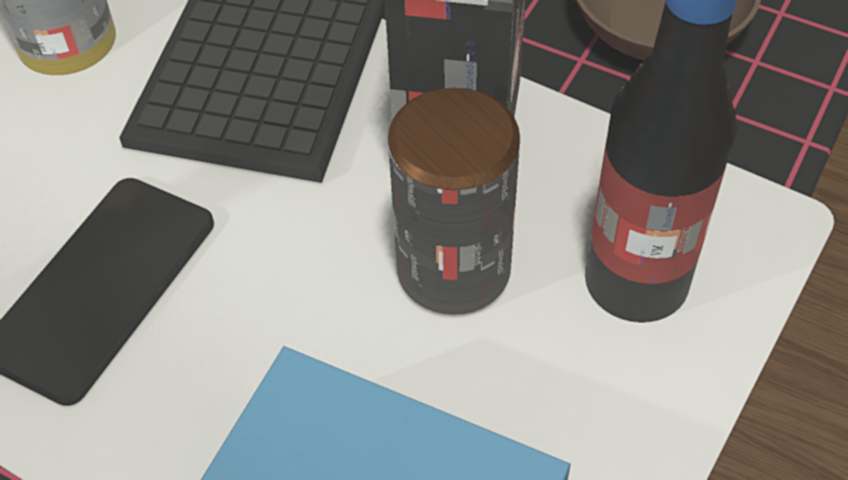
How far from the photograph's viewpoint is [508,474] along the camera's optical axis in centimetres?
53.8

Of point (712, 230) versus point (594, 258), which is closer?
point (594, 258)

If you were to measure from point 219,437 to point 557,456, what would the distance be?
178 millimetres

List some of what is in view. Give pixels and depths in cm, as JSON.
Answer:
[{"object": "can", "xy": [454, 198], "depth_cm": 57.7}]

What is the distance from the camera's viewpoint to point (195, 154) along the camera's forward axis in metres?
0.730

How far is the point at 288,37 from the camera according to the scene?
775mm

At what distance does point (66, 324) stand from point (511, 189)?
261 mm

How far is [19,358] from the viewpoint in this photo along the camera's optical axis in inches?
25.52

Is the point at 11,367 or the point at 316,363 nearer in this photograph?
the point at 316,363

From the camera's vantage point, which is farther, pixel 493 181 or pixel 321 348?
pixel 321 348

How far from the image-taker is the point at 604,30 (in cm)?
74.3

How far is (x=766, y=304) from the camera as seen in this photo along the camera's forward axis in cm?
66.9

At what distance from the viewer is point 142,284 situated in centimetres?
67.5

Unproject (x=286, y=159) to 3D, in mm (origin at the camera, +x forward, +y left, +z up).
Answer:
(719, 83, 49)

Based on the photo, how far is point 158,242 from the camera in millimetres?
692

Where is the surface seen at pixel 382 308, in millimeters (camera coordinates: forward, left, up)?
(672, 23, -39)

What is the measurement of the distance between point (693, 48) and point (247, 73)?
1.115 feet

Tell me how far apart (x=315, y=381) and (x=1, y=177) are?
0.286m
